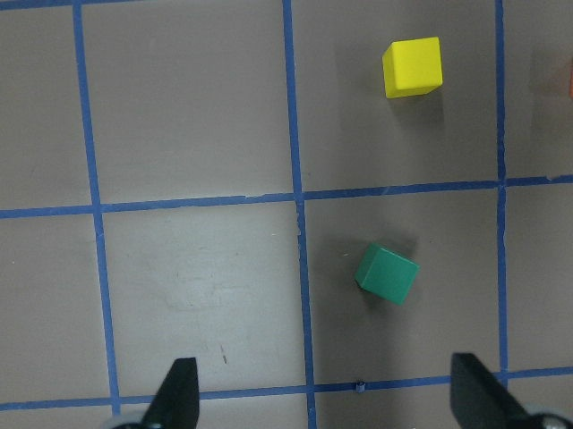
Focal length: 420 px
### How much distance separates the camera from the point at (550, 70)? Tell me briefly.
Somewhere near 48.4 centimeters.

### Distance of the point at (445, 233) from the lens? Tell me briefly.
The camera is 49.9 centimeters from the point at (445, 233).

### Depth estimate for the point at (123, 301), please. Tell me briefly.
That's 50.0 centimeters.

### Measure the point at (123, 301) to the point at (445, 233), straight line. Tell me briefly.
approx 39.6 centimeters

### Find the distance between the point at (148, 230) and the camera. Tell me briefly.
I'd estimate 49.3 centimeters.

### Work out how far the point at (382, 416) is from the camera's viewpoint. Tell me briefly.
It's about 51.7 centimeters away.

